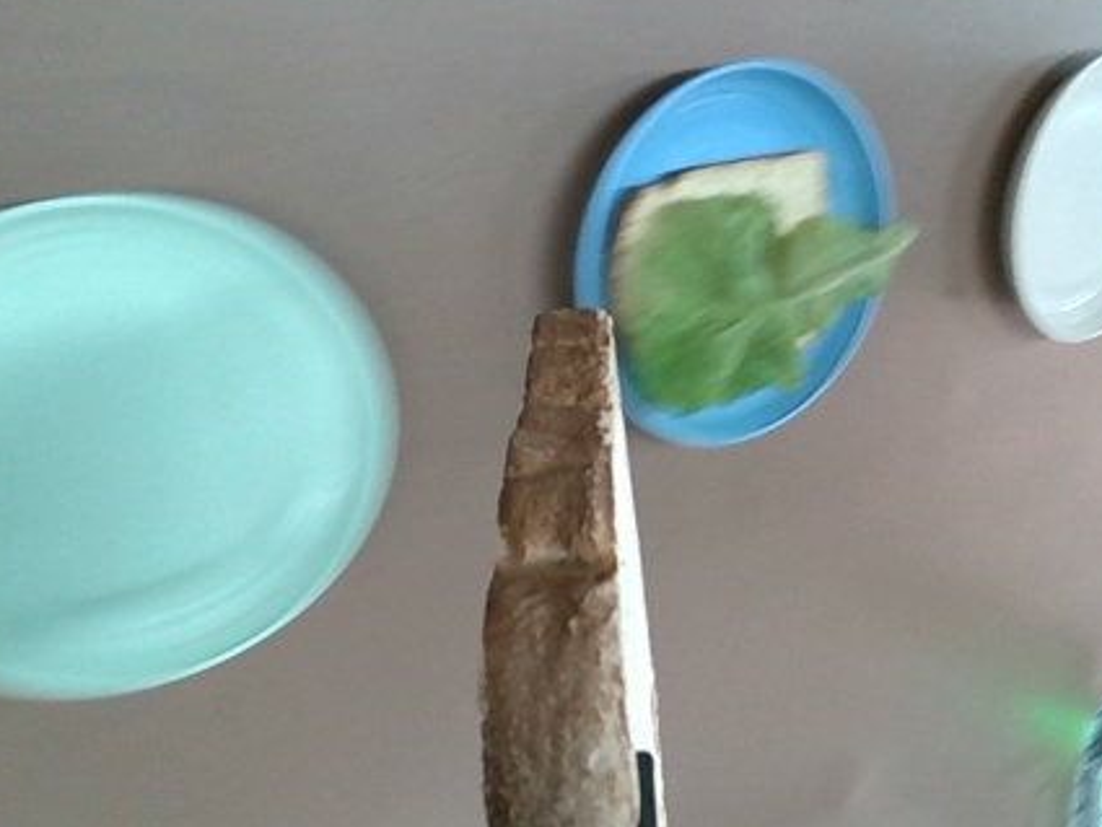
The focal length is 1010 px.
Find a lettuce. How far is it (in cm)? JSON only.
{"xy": [745, 289], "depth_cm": 51.0}
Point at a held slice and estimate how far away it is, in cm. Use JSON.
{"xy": [566, 654], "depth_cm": 12.9}
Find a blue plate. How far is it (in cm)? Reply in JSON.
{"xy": [833, 120], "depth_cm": 53.2}
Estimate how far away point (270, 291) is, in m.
0.403
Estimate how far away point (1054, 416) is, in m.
0.772
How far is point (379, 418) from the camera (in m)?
0.438
